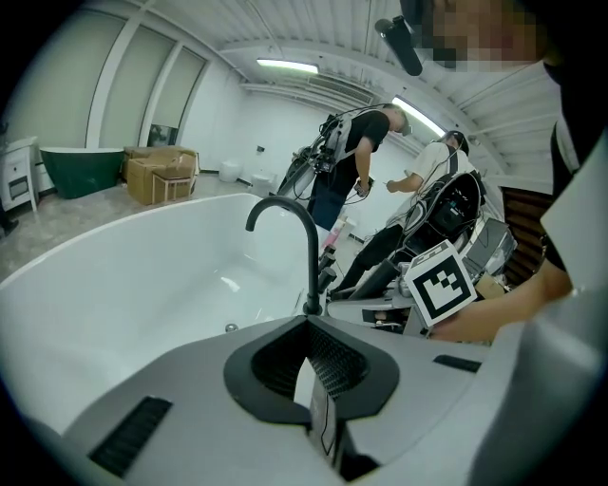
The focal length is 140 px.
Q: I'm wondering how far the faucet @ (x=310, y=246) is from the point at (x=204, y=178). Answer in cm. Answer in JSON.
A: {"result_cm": 410}
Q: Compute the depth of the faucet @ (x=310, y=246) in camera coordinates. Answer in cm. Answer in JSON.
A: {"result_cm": 32}
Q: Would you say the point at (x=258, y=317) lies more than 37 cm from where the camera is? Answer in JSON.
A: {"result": true}
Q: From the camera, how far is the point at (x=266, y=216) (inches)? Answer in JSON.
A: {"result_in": 43}
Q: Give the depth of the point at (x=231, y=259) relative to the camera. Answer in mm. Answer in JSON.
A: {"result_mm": 1066}
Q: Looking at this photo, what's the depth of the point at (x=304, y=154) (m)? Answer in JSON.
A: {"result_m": 2.25}
